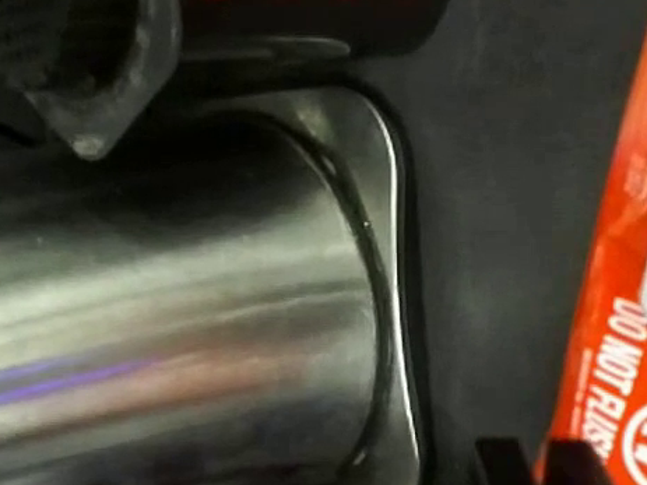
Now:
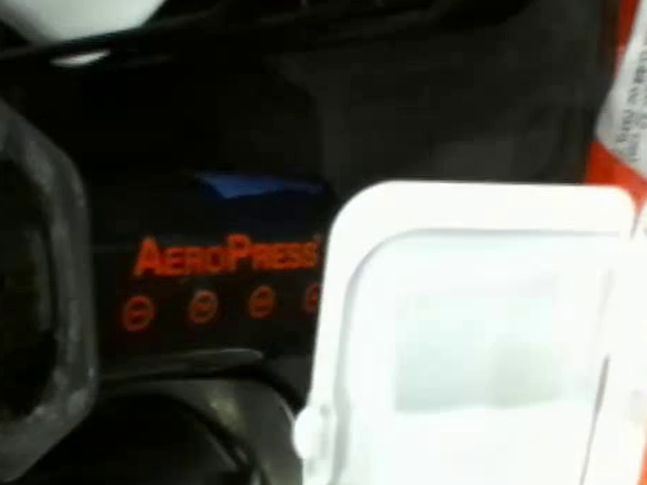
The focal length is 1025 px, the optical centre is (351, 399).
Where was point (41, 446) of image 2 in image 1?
[127, 115]
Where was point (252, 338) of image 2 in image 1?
[339, 29]
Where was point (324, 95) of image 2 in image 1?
out of view
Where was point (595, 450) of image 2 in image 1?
out of view
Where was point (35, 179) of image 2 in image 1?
out of view
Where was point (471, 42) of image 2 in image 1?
out of view
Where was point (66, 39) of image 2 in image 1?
out of view
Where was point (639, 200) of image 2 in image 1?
out of view
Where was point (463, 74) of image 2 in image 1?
out of view
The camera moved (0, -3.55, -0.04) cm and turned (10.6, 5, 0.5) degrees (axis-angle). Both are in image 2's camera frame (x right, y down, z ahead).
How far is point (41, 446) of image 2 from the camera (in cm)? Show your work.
In image 1: (127, 115)
Lens distortion: small
Without the rotation = (127, 115) rotated by (-10.6, -5, -0.5) degrees = (38, 310)
Disparity in y = 310 - 446 = -136 px
Pixels from centre = 310 - 399 = -89 px
Depth = (focal length * move down - pixels from centre * move ahead) / disparity = (1025 * (-3.55) - (-89) * (-0.04)) / (-136) = (-3638.75 - 3.56) / (-136) = -3642.31 / (-136) = 26.8 cm
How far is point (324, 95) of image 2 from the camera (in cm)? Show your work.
In image 1: out of view, so can't triangulate
Depth: about 34.8 cm
